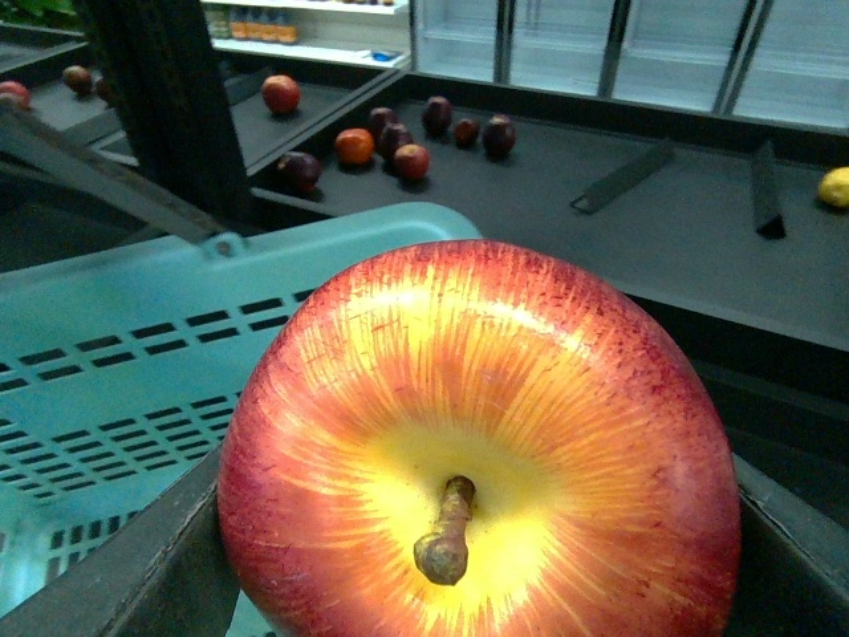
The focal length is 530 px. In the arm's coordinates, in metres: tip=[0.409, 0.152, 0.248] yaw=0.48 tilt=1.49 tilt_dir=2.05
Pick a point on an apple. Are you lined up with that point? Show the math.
Apple: pixel (472, 450)
Going straight down, the gripper lands at: (465, 443)
Error right in the picture ≈ -0.002 m
Error up in the picture ≈ -0.024 m
Picture right, in the arm's axes = (cos(yaw), sin(yaw)) = (cos(0.48), sin(0.48)) = (0.887, 0.462)
Picture up, in the arm's axes = (-sin(yaw), cos(yaw)) = (-0.462, 0.887)
Move = error right × picture right + error up × picture up = -0.002 × (0.887, 0.462) + (-0.024) × (-0.462, 0.887) = (0.009, -0.022) m
Target = tip + move = (0.409, 0.152) + (0.009, -0.022) = (0.418, 0.130) m
Length of the move = √(0.009² + (-0.022)²) = 0.024 m
Lined up (within 0.02 m)? 0.024 ≥ 0.02, so no
